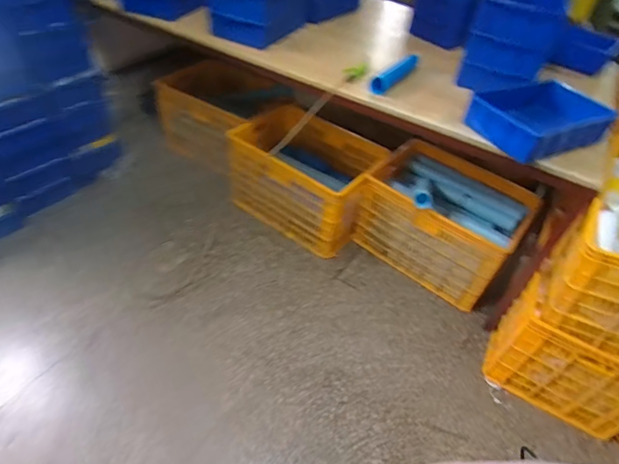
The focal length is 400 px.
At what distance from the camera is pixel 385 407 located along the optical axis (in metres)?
1.372

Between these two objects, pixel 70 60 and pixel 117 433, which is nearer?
pixel 117 433

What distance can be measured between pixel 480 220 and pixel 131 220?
146.7 cm

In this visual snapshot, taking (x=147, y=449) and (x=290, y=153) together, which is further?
(x=290, y=153)

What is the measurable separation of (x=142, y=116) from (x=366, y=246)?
3.905ft

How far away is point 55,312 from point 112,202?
0.517m

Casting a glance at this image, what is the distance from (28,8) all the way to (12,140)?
0.490 meters

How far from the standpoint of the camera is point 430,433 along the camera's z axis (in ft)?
4.377

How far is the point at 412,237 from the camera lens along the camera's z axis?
1638 millimetres

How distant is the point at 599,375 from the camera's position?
3.999 ft

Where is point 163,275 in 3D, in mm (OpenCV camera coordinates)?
(-587, 177, 1616)

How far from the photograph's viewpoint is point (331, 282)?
1744 mm

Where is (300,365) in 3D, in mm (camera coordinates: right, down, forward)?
(-34, 482, 1446)

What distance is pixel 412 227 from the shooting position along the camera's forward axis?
5.293ft

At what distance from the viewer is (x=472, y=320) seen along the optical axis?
1.628 m

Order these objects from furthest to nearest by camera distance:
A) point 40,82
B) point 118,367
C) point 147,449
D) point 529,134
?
point 40,82
point 118,367
point 147,449
point 529,134

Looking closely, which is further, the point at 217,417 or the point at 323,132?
the point at 323,132

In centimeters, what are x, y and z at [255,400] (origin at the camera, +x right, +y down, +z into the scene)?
(-18.0, 56.7, 134.8)

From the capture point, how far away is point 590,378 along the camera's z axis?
1.245 metres

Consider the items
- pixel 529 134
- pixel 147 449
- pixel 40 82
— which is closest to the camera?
pixel 529 134

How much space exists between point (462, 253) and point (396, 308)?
1.112 ft

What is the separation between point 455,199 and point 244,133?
3.216 feet

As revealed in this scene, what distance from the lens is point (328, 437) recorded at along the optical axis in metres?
1.299
